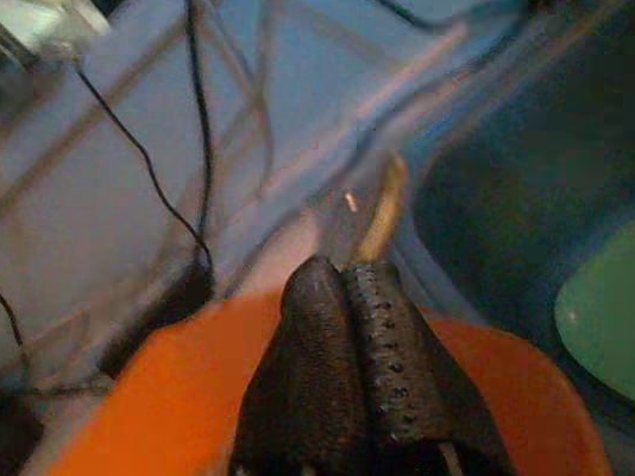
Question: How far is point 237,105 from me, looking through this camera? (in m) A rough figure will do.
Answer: 0.44 m.

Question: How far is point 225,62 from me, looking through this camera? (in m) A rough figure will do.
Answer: 0.42 m.

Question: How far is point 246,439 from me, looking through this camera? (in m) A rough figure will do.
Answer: 0.06 m.

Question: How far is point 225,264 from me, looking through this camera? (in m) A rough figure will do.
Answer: 0.48 m.

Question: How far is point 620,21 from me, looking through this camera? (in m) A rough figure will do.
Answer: 0.35 m.

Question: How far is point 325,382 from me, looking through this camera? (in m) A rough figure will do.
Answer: 0.06 m.

